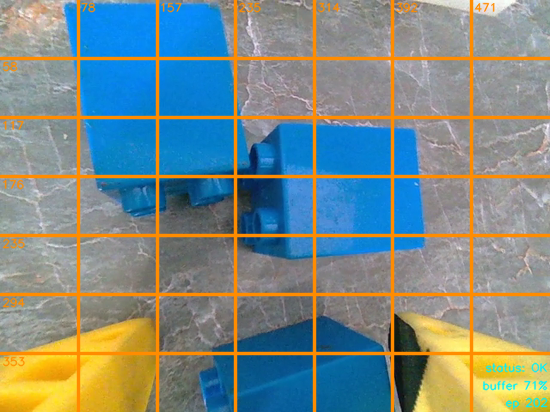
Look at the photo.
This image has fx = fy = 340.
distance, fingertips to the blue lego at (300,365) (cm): 2
